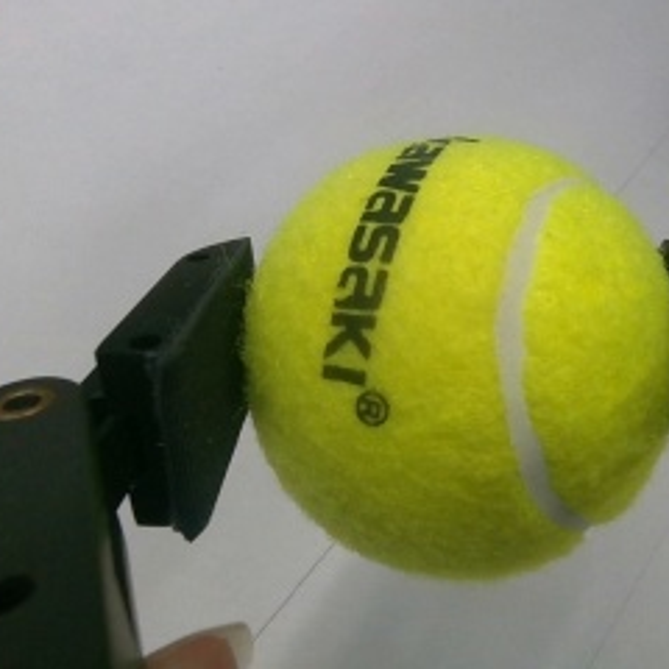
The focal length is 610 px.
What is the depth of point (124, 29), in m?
0.302
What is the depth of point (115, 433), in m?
0.075
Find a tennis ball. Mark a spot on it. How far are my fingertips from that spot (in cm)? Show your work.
Where the fingertips would meet: pixel (442, 308), depth ≈ 10.8 cm
Tennis ball: pixel (461, 355), depth ≈ 7.6 cm
Ahead = object depth - fingertip depth = 7.6 - 10.8 = -3.2 cm
Right of the fingertips ≈ 0.1 cm
Down from the fingertips ≈ 0.7 cm
Straight-line distance = √(ahead² + right² + down²) = √((-3.2)² + 0.1² + 0.7²) = 3.3 cm
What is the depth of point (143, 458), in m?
0.078
